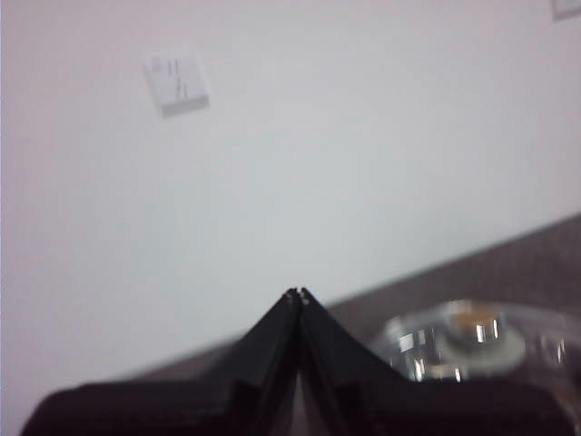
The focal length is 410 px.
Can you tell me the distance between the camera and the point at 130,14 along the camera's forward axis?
654mm

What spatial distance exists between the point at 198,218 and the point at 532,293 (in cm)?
59.5

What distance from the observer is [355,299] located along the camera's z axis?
844mm

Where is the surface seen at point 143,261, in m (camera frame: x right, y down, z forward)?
(-0.276, 0.077, 0.744)

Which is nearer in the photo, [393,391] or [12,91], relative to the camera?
[393,391]

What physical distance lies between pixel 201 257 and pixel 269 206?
16.0cm

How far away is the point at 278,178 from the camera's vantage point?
0.781 meters

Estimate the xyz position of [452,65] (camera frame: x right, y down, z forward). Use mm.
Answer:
(309, -304, 825)

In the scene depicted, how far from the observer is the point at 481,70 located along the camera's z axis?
844mm

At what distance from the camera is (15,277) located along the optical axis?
68.7 centimetres

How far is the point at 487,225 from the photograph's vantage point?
0.933 meters

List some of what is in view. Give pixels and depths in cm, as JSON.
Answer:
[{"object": "lid", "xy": [472, 341], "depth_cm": 33.3}]

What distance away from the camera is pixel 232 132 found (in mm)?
736

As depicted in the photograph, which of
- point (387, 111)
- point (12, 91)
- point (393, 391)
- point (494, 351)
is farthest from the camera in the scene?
point (387, 111)

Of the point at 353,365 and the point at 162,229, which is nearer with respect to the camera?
the point at 353,365

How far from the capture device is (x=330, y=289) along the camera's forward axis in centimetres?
88.2

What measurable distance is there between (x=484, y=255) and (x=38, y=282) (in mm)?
863

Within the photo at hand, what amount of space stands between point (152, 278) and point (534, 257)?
0.742 meters
